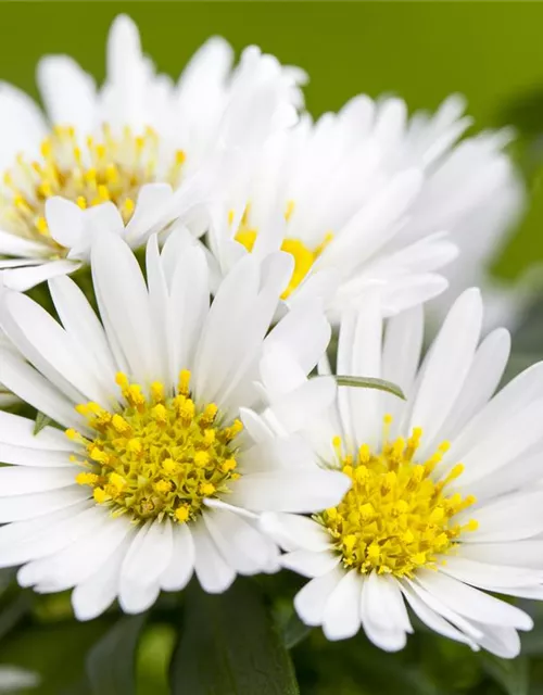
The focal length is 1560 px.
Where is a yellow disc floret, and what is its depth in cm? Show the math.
Pixel: (158, 453)
Opposite edges: (66, 433), (236, 459)
Apparent span = sqrt((236 - 66)^2 + (459 - 433)^2) = 172 px
Actual span: about 1.1 cm
Distance from the camera = focal length * actual span / apparent span = 1560 * 1.1 / 172 = 10.0 cm
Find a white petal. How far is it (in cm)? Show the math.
Pixel: (447, 366)
Opposite edges: (421, 455), (476, 290)
Apparent span = sqrt((476 - 421)^2 + (455 - 290)^2) = 174 px
Actual span: about 1.1 cm
Distance from the camera = focal length * actual span / apparent span = 1560 * 1.1 / 174 = 9.9 cm
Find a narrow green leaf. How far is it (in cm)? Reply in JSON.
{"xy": [368, 383], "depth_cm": 9.4}
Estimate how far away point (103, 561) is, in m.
0.092
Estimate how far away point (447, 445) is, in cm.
10.5
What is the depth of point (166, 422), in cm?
10.4
